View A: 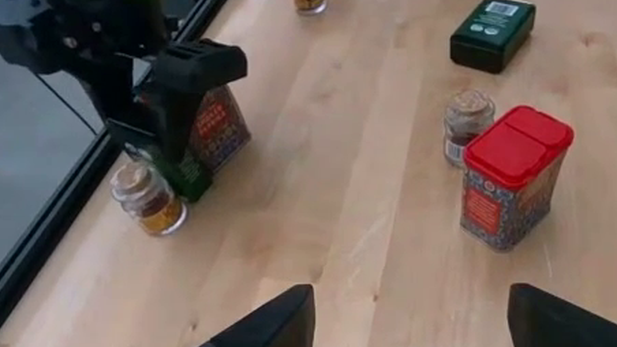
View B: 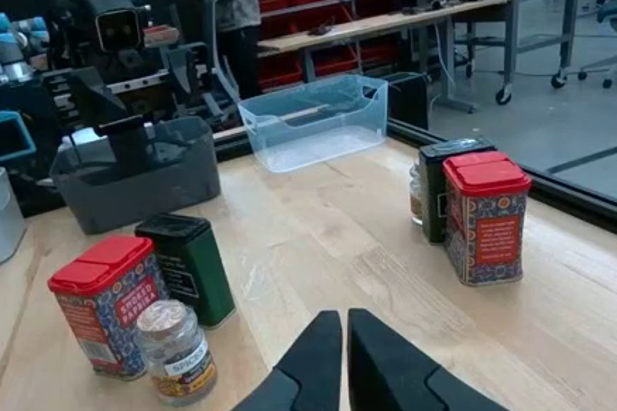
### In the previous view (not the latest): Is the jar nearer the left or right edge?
Left.

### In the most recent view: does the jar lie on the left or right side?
Left.

